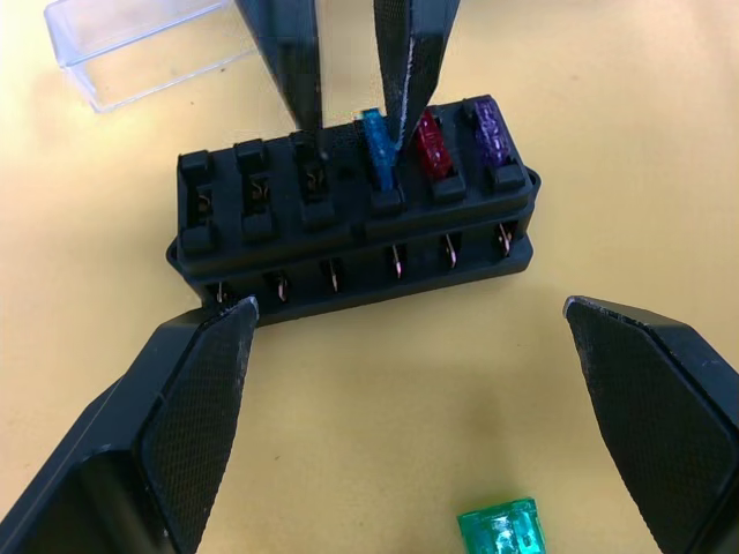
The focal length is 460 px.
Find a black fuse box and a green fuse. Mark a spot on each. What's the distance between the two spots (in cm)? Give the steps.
Black fuse box: pixel (283, 224), depth ~ 11.4 cm
Green fuse: pixel (506, 528), depth ~ 10.1 cm
Difference in the image plane ~ 8.7 cm
Depth difference = 11.4 - 10.1 = 1.3 cm
Total distance = sqrt(difference in the image plane**2 + depth difference**2) = sqrt(8.7**2 + 1.3**2) = 8.8 cm
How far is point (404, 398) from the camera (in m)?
0.12
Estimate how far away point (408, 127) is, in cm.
10.9
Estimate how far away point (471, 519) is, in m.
0.10
